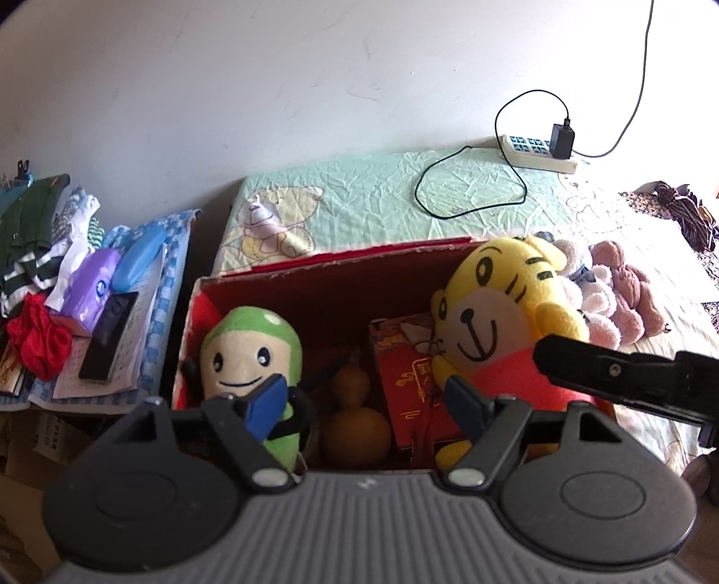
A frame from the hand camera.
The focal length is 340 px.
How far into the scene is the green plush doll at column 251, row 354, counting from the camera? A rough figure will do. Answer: Approximately 8 inches
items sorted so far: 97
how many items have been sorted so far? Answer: 97 items
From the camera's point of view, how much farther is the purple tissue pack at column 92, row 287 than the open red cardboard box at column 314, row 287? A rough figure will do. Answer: Approximately 5 inches
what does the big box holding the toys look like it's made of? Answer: it looks like it's made of cardboard.
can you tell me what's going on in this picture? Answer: a black robot gripper is in front of an open box with plush toys and a gourd in it, on a table with a cartoon-print cloth, with more soft toys to the right and a pile of cloths and other items to the left.
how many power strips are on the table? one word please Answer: one
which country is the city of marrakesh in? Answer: marrakesh is in morocco.
